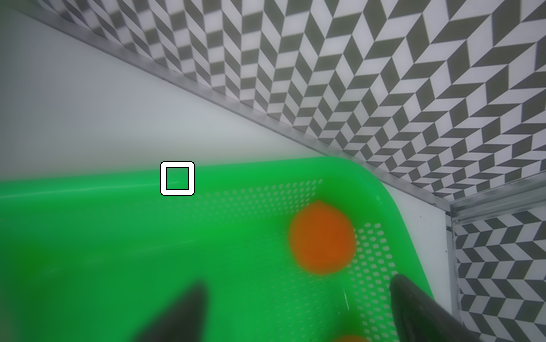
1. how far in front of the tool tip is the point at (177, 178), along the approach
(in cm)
Approximately 6.7 centimetres.
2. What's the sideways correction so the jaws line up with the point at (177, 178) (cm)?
8.3 centimetres left or so.
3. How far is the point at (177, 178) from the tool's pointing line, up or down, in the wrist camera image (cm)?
2.3 centimetres up.
